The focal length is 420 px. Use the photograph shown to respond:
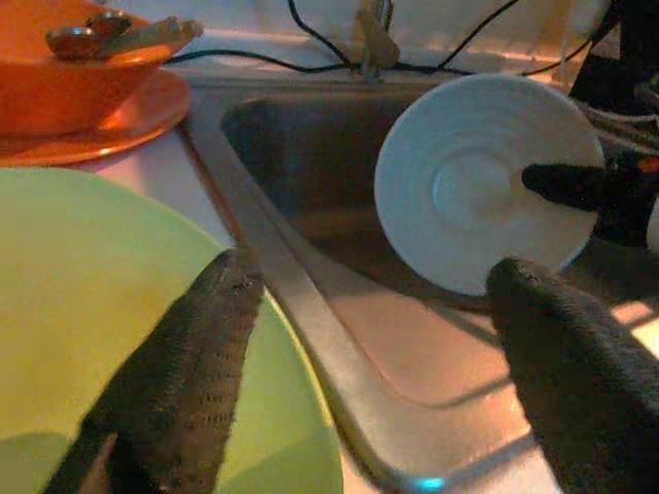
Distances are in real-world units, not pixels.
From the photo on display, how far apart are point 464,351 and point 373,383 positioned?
46mm

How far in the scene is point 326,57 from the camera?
517 mm

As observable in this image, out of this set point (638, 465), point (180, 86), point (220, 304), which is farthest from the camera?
point (180, 86)

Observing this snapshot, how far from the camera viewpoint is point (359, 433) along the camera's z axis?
13.2cm

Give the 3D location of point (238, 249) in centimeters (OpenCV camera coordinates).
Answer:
(-2.3, 0.0, 9.9)

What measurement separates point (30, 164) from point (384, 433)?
223 millimetres

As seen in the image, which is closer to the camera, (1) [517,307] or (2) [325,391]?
(1) [517,307]

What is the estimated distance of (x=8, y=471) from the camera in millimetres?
108

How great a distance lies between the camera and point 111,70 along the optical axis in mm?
221

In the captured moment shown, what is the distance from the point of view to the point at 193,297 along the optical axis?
7.8 cm

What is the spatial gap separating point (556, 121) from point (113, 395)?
0.284 meters

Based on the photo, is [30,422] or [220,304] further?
[30,422]

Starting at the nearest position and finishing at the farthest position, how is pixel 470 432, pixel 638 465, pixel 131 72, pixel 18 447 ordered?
1. pixel 638 465
2. pixel 18 447
3. pixel 470 432
4. pixel 131 72

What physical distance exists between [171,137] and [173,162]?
0.035 metres

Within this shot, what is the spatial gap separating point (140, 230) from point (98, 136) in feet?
0.427

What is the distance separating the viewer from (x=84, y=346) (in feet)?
0.439

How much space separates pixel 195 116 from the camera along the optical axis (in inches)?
12.80

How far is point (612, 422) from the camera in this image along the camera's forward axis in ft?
0.198

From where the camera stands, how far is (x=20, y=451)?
112 mm

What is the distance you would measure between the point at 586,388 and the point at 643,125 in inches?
26.94

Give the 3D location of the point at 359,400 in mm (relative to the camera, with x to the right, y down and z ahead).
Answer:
(8, 53, 143)

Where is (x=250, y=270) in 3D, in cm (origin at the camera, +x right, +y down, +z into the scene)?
(-1.9, 0.5, 9.4)
